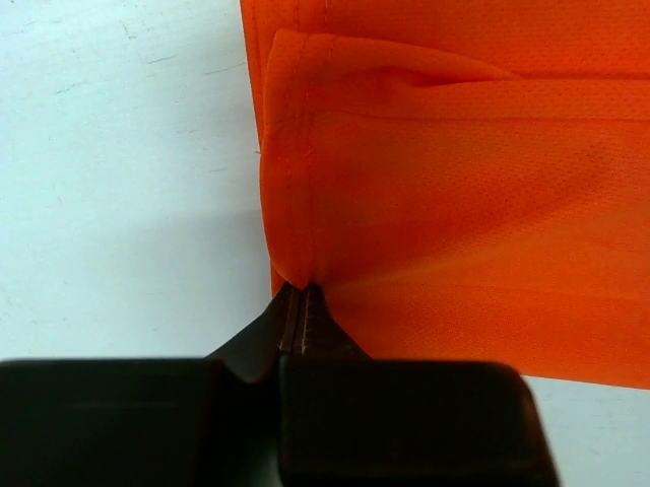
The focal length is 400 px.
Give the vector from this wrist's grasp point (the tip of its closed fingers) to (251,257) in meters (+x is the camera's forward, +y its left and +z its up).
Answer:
(-0.003, 0.019, 0.013)

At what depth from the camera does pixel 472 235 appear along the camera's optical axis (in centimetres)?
12.4

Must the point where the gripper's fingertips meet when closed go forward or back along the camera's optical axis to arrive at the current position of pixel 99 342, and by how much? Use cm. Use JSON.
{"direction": "forward", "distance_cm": 4.0}

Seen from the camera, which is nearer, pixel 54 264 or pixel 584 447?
pixel 54 264

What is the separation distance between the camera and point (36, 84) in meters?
0.119

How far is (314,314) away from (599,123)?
3.56 inches

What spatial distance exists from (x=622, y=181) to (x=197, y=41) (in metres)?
0.121

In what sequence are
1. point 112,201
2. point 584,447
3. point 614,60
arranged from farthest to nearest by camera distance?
point 584,447, point 112,201, point 614,60

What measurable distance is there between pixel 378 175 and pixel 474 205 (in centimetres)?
3.0

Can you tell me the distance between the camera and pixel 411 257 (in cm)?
13.3

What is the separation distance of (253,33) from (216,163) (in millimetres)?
40

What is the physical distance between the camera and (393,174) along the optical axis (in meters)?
0.119

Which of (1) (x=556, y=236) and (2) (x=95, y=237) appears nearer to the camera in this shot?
(1) (x=556, y=236)

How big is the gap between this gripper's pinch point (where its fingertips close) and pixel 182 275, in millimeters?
49

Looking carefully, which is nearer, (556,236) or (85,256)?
(556,236)

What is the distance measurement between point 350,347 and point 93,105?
10.5 centimetres

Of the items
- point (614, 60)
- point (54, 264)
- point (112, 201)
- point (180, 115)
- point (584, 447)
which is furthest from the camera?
point (584, 447)

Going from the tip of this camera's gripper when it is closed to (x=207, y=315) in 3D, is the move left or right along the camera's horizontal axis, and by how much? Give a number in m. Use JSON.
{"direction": "left", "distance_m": 0.041}

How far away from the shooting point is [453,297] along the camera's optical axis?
5.61 inches

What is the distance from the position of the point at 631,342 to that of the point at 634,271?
0.105 ft

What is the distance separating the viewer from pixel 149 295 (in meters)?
0.166

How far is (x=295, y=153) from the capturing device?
119 mm

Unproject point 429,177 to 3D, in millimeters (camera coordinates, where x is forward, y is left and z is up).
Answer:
(118, -33, 21)

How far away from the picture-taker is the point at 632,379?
5.91 inches

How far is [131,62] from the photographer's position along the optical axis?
0.365 ft

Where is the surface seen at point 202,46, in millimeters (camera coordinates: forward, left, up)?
(106, 31, 54)

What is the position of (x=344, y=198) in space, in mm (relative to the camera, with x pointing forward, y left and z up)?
(126, -9, 15)
